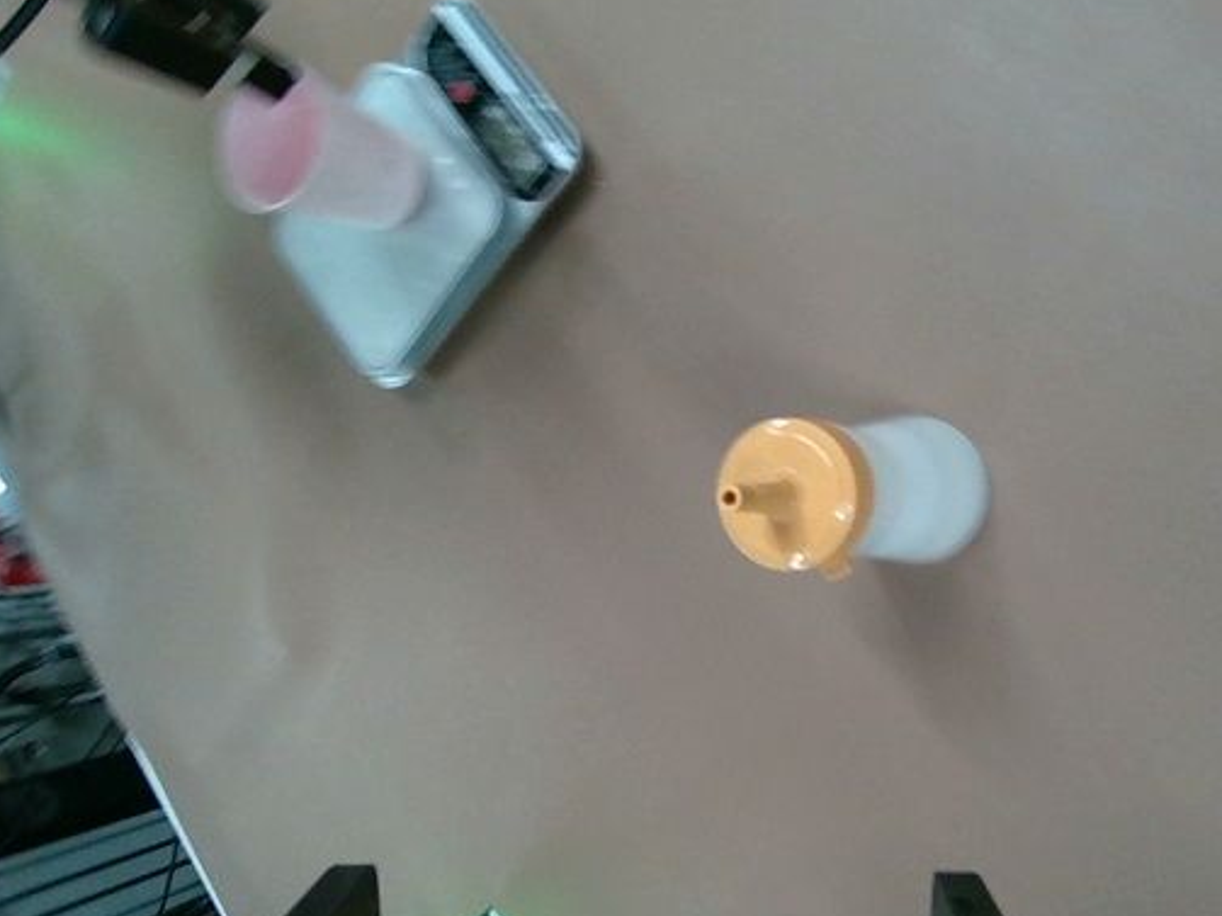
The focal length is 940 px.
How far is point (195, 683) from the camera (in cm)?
74.9
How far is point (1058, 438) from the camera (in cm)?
43.1
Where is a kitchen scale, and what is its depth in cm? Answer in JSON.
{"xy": [392, 290], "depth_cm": 57.1}
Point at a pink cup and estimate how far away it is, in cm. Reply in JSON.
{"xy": [312, 154], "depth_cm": 48.5}
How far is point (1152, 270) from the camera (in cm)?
40.8
